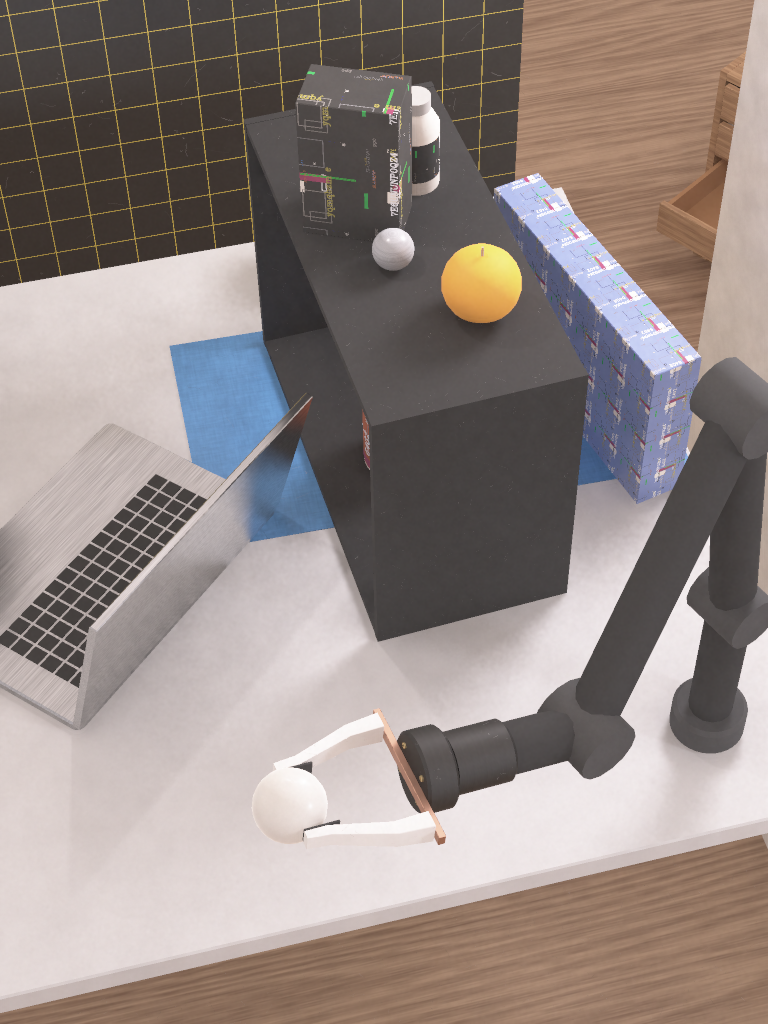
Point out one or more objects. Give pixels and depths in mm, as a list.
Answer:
- laptop (109,546): 1928 mm

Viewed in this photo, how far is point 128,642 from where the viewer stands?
5.725 ft

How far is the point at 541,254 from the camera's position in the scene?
196.0 centimetres

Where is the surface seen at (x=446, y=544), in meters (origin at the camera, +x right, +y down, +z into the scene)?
(0.060, 0.031, 1.774)

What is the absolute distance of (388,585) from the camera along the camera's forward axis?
1.795 m

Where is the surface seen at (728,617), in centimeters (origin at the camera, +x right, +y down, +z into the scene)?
(30.1, 9.2, 161.6)

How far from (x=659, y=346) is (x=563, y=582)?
0.257 m

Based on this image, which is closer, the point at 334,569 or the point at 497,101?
the point at 334,569

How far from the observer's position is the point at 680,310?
350.2 centimetres

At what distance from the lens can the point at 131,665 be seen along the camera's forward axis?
181.6cm

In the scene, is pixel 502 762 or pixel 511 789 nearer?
pixel 502 762

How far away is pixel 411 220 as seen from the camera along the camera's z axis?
70.51 inches

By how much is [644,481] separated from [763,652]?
0.226 meters

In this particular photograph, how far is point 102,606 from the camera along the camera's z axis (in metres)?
1.877

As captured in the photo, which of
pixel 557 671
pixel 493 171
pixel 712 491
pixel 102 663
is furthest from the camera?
pixel 493 171

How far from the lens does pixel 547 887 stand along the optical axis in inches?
107.06

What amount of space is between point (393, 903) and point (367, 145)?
689mm

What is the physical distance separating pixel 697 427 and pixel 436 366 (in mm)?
1106
